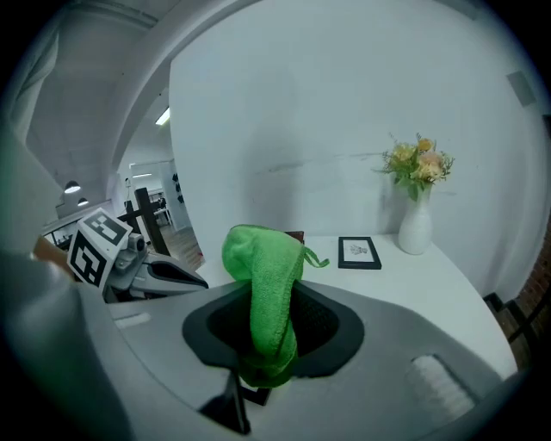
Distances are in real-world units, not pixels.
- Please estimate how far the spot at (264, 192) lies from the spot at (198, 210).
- around 46.9 centimeters
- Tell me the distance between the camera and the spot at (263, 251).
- around 10.5 centimeters
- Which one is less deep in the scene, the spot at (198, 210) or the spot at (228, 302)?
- the spot at (228, 302)
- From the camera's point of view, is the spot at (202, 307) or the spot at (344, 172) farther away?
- the spot at (344, 172)
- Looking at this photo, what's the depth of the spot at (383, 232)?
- around 40.0 centimeters
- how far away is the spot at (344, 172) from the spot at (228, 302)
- around 46.6 centimeters
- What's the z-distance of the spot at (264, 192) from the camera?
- around 52.5 centimeters
